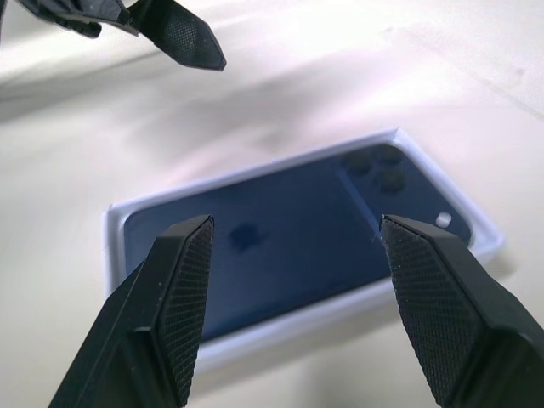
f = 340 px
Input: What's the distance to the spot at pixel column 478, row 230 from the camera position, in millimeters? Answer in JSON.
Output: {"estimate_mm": 160}
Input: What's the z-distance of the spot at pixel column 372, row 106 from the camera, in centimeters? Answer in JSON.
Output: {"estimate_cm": 24.0}
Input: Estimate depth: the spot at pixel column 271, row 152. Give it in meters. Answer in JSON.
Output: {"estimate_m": 0.218}
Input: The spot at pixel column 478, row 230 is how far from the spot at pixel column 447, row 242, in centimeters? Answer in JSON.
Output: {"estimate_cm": 10.6}
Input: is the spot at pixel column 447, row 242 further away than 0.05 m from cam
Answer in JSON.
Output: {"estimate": true}
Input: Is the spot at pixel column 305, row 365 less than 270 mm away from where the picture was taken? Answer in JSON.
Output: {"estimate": true}
